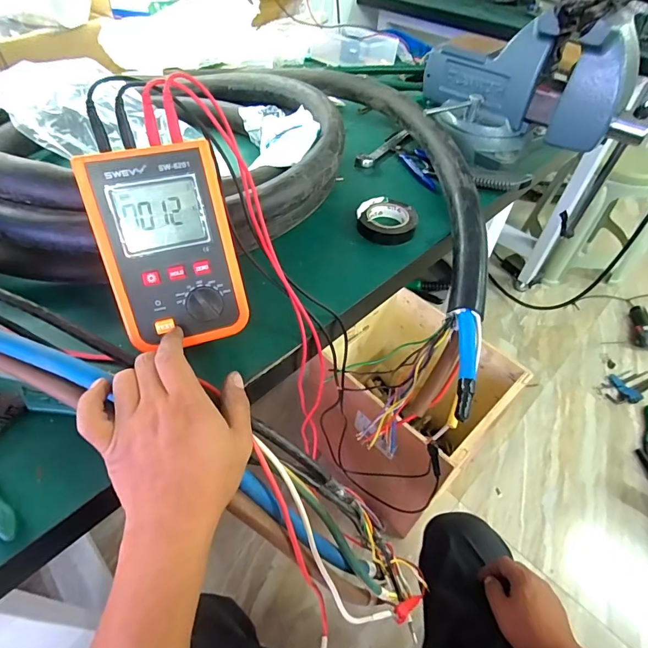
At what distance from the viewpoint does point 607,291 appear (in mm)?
1784

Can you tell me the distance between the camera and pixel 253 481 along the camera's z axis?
327mm

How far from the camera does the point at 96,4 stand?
0.72 m

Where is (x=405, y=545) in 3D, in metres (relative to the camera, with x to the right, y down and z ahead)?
(0.213, 0.578, 1.057)

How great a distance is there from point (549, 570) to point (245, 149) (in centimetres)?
120.1

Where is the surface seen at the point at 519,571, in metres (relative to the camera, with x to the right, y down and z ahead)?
(0.236, 0.300, 0.490)

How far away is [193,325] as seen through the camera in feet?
1.10

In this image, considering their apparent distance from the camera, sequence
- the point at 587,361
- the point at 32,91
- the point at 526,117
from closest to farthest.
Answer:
1. the point at 32,91
2. the point at 526,117
3. the point at 587,361

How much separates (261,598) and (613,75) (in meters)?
1.17

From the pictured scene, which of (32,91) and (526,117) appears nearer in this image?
(32,91)

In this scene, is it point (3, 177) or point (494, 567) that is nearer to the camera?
point (3, 177)

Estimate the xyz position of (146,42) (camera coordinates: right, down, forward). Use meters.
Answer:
(-0.328, -0.520, 0.748)

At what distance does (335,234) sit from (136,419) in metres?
0.33

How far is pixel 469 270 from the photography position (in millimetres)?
454

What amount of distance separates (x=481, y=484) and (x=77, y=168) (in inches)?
47.97

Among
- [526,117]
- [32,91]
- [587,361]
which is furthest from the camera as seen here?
[587,361]

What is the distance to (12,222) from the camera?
1.206ft

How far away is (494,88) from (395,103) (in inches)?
5.83

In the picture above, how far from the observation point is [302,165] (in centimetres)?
46.3

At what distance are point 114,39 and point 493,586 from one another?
1.04 m

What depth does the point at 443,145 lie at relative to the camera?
56.4 cm

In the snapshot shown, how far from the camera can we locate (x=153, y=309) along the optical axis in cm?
32.6
